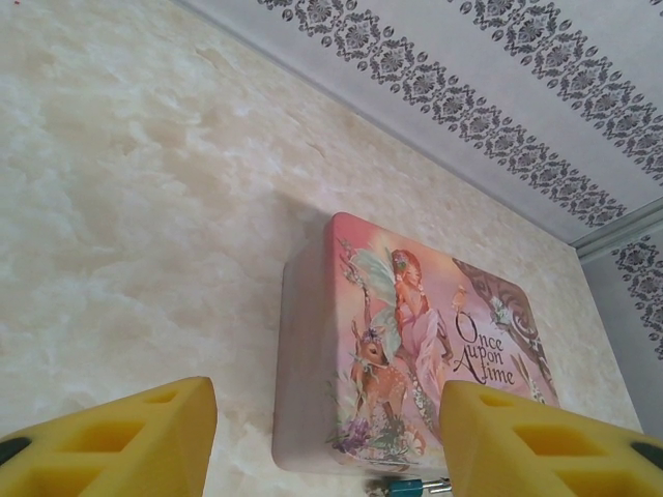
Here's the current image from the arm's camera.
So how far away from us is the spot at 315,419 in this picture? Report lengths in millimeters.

About 245 mm

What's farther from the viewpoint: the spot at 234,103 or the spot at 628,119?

The spot at 628,119

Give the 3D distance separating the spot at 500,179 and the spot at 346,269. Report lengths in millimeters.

About 542 mm

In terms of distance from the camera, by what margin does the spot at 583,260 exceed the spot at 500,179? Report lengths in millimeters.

About 114 mm

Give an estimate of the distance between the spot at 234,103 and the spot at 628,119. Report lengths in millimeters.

About 591 mm

